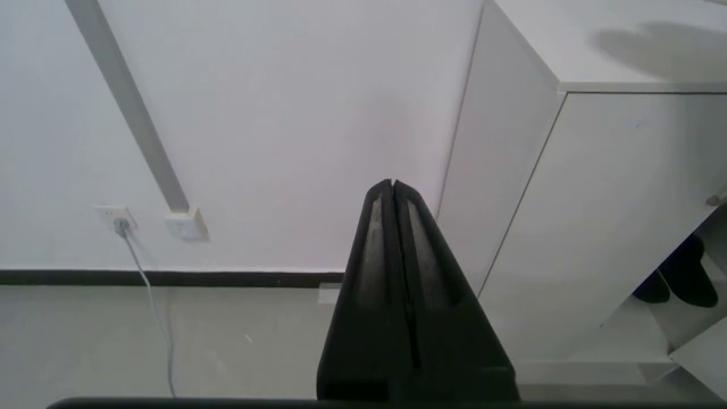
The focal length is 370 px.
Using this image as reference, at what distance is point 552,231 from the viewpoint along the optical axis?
1.662 ft

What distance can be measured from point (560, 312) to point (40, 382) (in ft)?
4.254

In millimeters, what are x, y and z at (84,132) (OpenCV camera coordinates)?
(-577, -162, 767)

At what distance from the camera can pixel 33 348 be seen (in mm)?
1045

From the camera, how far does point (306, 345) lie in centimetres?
105.6

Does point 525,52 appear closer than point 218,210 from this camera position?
Yes

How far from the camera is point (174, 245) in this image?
103.6cm

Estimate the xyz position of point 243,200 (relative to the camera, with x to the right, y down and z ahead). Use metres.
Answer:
(-0.290, -0.024, 0.906)

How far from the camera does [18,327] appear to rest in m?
1.081

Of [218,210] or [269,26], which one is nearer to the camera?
[269,26]

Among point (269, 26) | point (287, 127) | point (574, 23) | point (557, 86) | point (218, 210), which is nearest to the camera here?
point (557, 86)

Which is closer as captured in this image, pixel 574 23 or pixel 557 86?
pixel 557 86

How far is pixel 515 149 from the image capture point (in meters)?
0.481

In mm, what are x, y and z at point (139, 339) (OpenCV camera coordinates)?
(-642, 370, 1063)

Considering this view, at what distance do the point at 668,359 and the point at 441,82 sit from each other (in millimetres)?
867

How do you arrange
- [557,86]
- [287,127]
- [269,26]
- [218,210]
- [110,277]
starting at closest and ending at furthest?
[557,86], [269,26], [287,127], [218,210], [110,277]

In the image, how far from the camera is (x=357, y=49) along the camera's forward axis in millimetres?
645

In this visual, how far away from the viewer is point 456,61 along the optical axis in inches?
25.93

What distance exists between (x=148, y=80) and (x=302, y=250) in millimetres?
561

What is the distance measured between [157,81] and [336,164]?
1.243 feet

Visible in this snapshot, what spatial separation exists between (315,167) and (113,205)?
20.77 inches

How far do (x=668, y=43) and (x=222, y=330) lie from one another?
3.738 feet

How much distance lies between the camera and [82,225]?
0.975 meters
